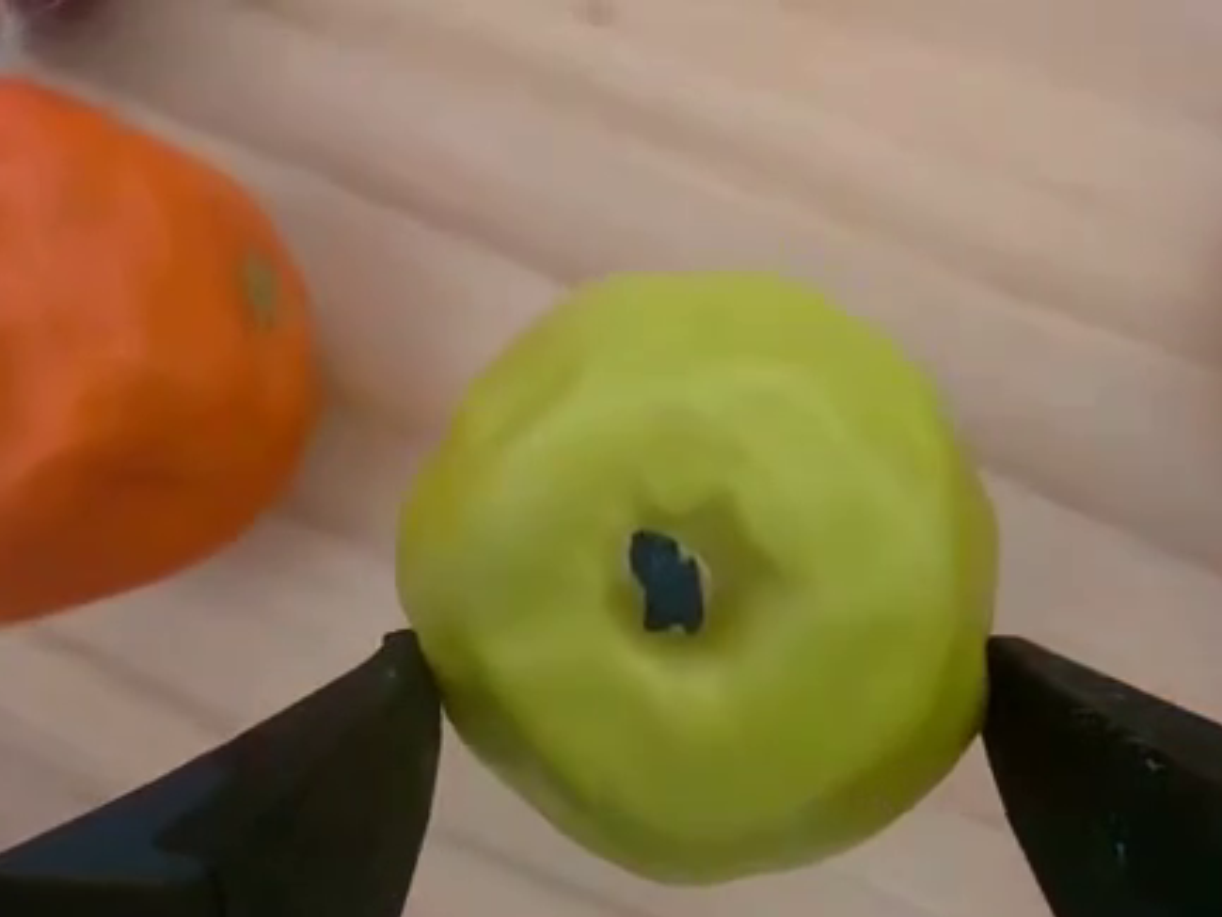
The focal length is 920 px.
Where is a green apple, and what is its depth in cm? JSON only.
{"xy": [695, 571], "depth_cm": 8.9}
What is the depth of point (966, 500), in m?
0.096
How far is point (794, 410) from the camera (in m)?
0.089
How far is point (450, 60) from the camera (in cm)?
15.1
